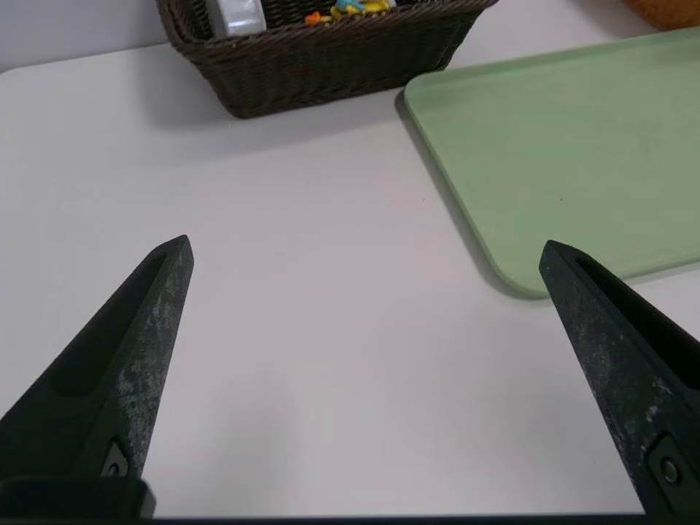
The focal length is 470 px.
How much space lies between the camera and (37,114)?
47.3cm

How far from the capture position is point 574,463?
0.28 meters

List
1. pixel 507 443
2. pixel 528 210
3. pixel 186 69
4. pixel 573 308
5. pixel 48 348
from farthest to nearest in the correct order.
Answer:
pixel 186 69 → pixel 528 210 → pixel 48 348 → pixel 507 443 → pixel 573 308

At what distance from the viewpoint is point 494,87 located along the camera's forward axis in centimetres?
47.9

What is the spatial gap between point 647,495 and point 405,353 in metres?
0.24

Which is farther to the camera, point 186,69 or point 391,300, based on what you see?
point 186,69

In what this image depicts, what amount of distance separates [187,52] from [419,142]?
0.702 ft

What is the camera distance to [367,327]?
331 millimetres

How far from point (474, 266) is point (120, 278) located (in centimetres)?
27.2

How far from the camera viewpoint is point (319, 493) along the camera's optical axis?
27.0 centimetres

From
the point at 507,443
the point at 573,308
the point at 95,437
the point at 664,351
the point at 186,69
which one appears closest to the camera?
the point at 95,437

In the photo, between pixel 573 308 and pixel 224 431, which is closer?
pixel 573 308

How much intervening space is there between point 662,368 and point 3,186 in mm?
507

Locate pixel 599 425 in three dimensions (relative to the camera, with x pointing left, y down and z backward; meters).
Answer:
(-0.153, 0.100, -0.291)

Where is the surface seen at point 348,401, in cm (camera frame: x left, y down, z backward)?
(0.2, 8.9, -30.1)

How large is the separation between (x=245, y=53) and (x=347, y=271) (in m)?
0.19

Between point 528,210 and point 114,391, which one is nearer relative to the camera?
point 114,391

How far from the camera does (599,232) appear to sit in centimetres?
37.3

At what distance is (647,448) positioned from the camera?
85 millimetres

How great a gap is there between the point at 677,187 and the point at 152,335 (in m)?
0.44

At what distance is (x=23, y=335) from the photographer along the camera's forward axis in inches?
12.97

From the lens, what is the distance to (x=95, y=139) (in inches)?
17.72

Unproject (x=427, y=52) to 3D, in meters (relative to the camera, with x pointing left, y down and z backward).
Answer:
(-0.073, -0.198, -0.446)
